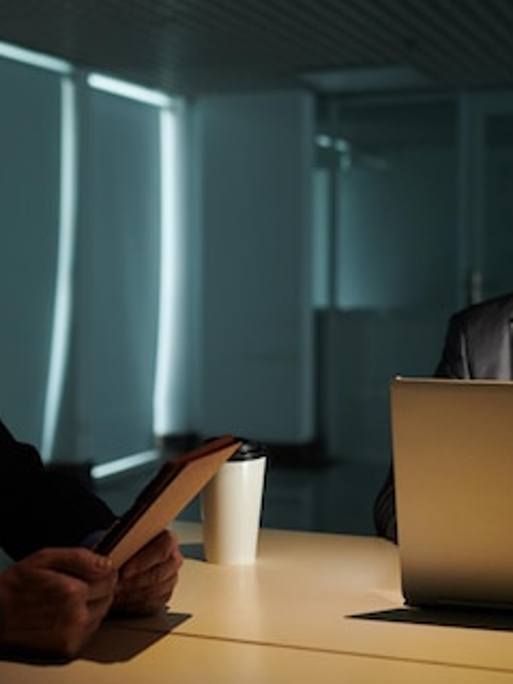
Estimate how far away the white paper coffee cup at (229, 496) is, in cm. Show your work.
Opposite edges: (244, 441), (230, 565)
Real span ~ 20.1 cm
Apparent span = sqrt((244 - 230)**2 + (565 - 441)**2) = 125 px
Focal length ~ 1180 px
Distance from the camera = focal length * real span / apparent span = 1180 * 20.1 / 125 = 189.7 cm
